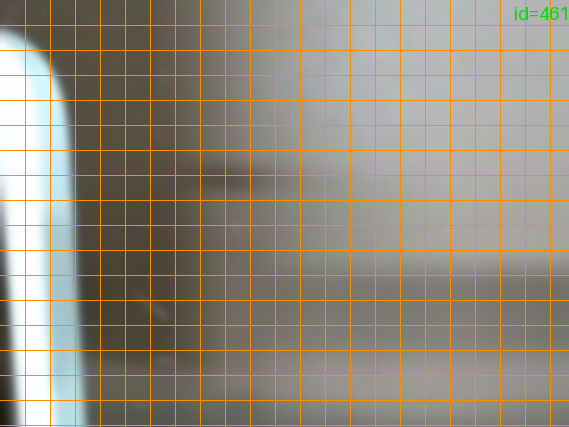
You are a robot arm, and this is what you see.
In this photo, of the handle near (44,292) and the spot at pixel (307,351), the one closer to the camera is the handle near (44,292).
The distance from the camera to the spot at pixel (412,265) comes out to 24.7 cm.
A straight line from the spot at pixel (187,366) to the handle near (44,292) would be 16.4 cm long.
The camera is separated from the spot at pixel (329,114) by 24.6 cm.
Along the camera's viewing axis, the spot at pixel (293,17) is 24.5 cm out.
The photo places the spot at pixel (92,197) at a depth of 26.9 cm.
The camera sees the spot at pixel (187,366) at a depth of 26.9 cm.
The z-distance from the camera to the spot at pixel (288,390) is 26.2 cm.
